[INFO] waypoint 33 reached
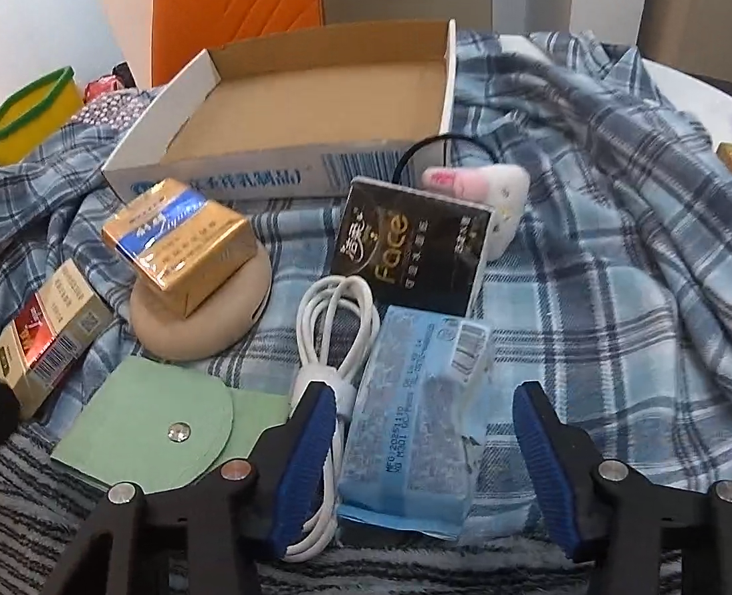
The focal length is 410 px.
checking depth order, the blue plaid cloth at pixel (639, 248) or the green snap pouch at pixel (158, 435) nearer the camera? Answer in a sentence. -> The nearer one is the green snap pouch.
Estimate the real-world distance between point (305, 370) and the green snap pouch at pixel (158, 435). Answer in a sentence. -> It's about 67 mm.
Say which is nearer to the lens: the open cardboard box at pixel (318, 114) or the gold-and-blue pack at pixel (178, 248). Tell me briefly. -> Closer: the gold-and-blue pack
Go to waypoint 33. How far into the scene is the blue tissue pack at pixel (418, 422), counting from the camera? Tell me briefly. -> Depth: 123 mm.
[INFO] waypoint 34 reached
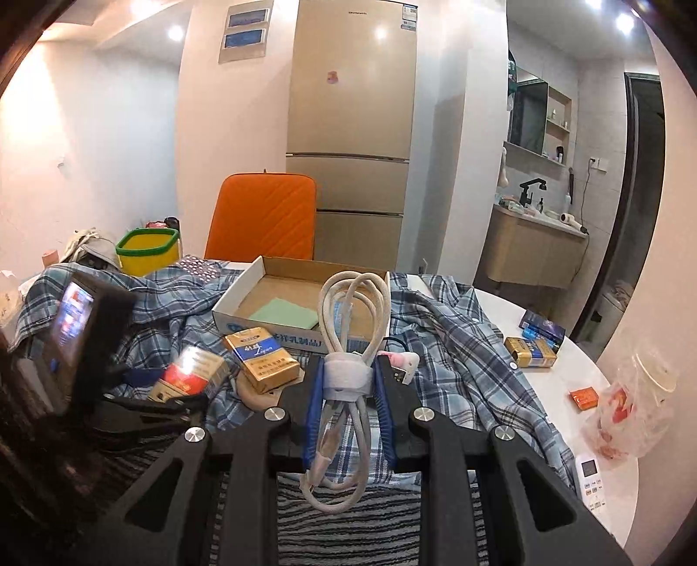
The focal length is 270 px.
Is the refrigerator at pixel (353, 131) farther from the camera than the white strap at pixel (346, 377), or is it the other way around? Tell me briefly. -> The refrigerator, by depth.
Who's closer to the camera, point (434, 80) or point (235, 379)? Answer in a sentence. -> Pretty sure it's point (235, 379).
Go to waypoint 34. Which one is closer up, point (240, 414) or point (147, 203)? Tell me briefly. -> Looks like point (240, 414).
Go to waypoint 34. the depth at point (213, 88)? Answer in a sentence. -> Its depth is about 1153 mm.
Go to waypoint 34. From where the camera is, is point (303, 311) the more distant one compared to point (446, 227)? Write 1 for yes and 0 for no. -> 0
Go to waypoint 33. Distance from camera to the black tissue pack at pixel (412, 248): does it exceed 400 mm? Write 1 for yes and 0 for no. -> 0
